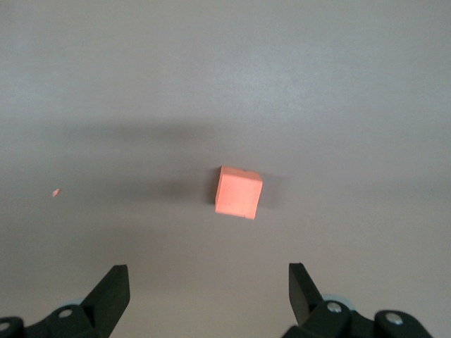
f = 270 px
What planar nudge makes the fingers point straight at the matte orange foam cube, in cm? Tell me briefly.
About 3.3 cm to the right and 0.8 cm up.

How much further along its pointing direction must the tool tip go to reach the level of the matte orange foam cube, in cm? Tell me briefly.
Around 24.2 cm to go.

